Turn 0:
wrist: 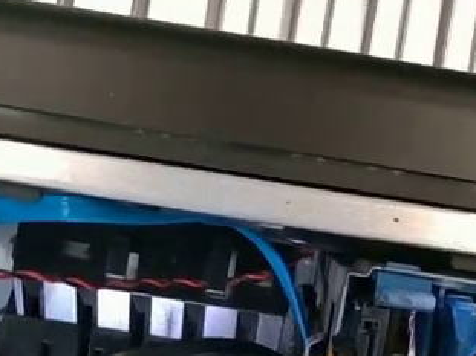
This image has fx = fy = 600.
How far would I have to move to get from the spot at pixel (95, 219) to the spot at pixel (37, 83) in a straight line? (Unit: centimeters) 3.8 centimetres
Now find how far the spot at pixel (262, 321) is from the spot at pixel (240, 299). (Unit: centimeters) 1.3 centimetres
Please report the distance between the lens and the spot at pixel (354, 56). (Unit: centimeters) 16.5 centimetres
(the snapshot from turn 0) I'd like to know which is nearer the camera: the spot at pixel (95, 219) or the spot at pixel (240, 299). the spot at pixel (95, 219)
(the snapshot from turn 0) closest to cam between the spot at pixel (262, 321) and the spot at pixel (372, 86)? the spot at pixel (372, 86)
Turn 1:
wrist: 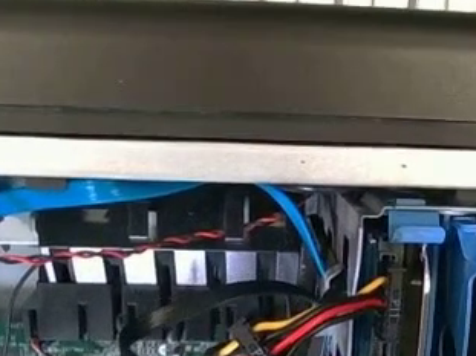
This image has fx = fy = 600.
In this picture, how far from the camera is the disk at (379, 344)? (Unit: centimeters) 19.2 centimetres
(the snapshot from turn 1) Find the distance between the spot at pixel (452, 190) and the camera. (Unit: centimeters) 18.3 centimetres
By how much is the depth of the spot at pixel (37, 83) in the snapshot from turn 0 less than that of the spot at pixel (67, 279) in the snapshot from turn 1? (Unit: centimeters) 9.2 centimetres
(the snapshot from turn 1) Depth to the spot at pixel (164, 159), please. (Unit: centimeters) 17.1 centimetres
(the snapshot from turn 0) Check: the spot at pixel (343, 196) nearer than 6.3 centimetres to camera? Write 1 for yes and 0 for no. 0
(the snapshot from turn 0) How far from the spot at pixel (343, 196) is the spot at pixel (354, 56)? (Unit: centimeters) 3.9 centimetres
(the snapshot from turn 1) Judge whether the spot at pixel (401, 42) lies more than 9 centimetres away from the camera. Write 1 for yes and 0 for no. 1
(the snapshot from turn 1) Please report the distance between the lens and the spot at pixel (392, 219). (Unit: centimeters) 18.4 centimetres
